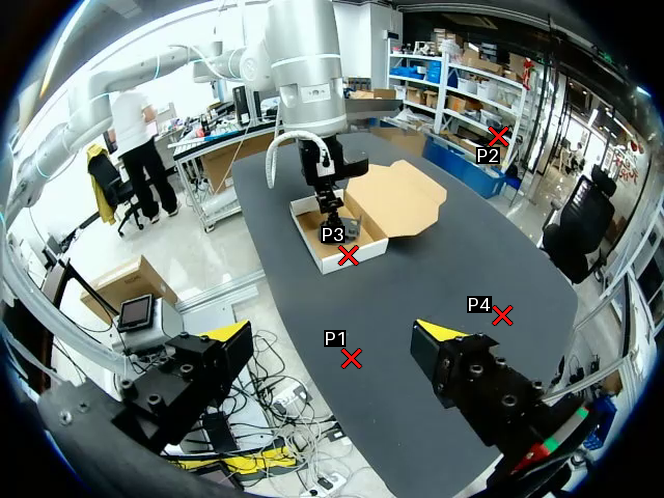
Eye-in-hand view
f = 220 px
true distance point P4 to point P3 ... 34.1 cm
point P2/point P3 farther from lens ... Point P2
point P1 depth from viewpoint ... 30.0 cm
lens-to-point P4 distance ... 32.5 cm
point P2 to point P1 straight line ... 275.7 cm
